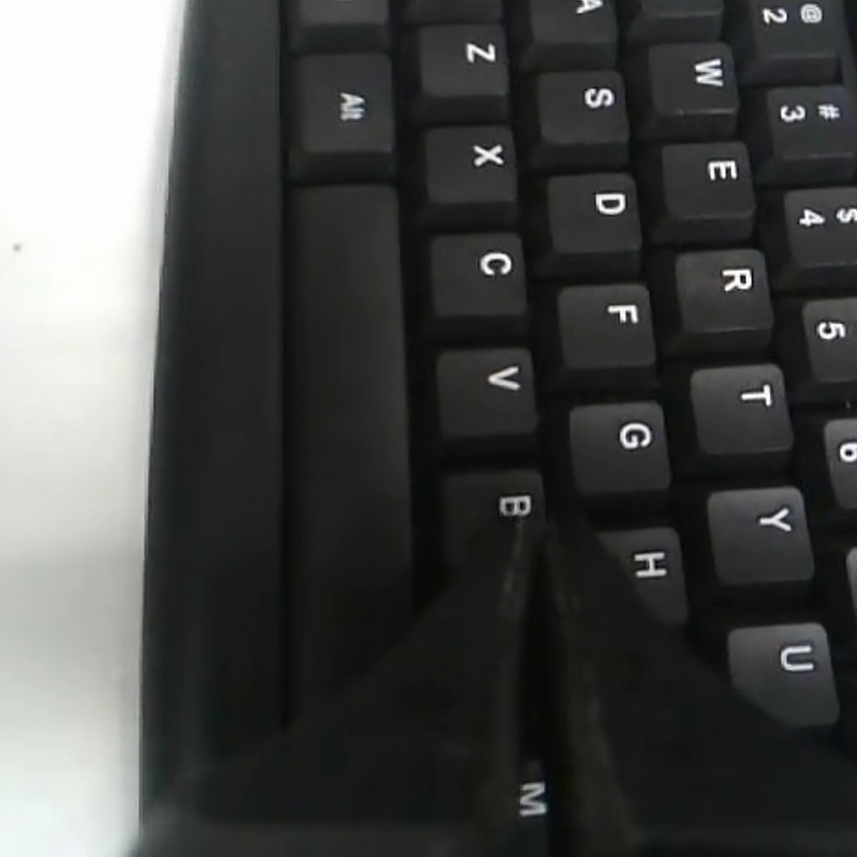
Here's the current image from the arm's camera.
What forward distance along the gripper's pointing direction separates the fingertips from the keyboard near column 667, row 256? Tell me briefly.
Around 0.042 meters to go.

How should the jaws travel relative to themselves to get to the key near column 343, row 93? Answer in a sentence.
The move is 0.031 meters to the left, 0.065 meters up and 0.056 meters forward.

You're trying to reach the keyboard. Move left or right? Answer in a sentence.
I'd say right.

